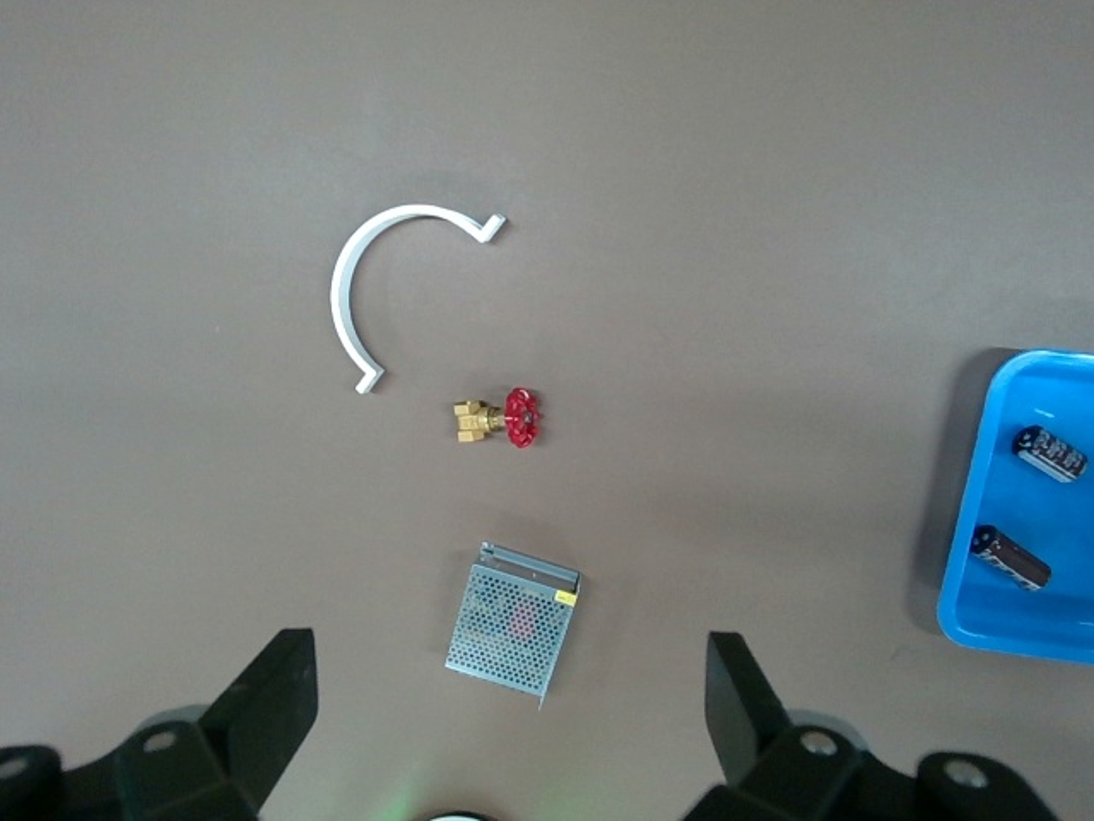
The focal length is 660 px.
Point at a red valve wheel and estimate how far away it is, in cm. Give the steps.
Pixel: (522, 409)
Edge pixels: (522, 389), (522, 447)
Size in the image = 447 - 389 = 58 px
Physical size ~ 5.0 cm
Depth = focal length * physical size / size in the image = 660 * 5.0 / 58 = 56.9 cm
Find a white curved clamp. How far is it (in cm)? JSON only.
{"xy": [351, 255], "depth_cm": 57.9}
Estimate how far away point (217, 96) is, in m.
0.581
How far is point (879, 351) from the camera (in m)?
0.568
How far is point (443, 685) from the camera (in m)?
0.666
